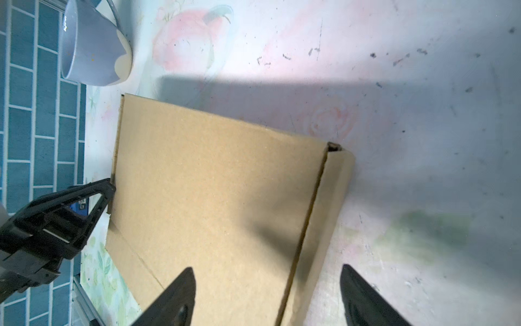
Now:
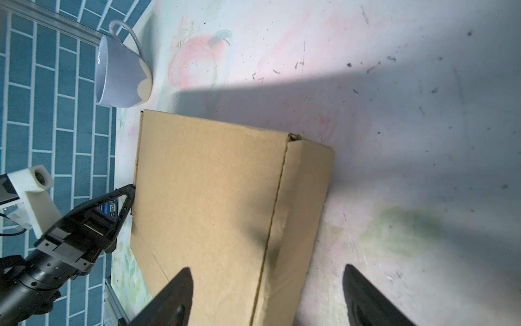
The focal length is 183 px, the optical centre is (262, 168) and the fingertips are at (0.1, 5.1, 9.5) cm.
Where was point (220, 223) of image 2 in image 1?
[234, 230]
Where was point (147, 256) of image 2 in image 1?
[132, 259]
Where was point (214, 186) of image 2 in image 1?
[226, 190]
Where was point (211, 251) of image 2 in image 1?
[222, 259]
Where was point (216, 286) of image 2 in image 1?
[229, 296]
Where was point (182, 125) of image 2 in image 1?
[182, 118]
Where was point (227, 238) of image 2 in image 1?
[243, 247]
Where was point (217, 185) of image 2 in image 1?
[230, 190]
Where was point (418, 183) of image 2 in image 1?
[444, 186]
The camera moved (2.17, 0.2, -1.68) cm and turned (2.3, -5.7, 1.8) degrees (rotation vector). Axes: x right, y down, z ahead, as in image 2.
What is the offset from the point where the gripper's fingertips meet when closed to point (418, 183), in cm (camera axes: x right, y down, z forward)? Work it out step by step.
In image 1: (444, 186)
Lens distortion: small
Corrected for the turn = (444, 186) rotated by (-2.3, 5.7, -1.8) degrees = (486, 189)
Shift in x = 486 - 418 = 68 px
Pixels from centre = 486 - 262 = 224 px
Depth = (focal length * move right - pixels from centre * move ahead) / shift = (183 * 2.17 - 224 * (-1.68)) / 68 = (397.11 - (-376.32)) / 68 = 773.43 / 68 = 11.4 cm
Right of the camera = (x - centre x) * depth / focal length = (418 - 262) * 11.4 / 183 = 9.7 cm
Down from the camera = (y - centre y) * depth / focal length = (183 - 168) * 11.4 / 183 = 0.9 cm
Offset = (right, down, depth) - fingertips = (9.7, 0.9, 11.4) - (0.1, 5.1, 9.5) = (9.6, -4.2, 1.9) cm
Between the fingers? no
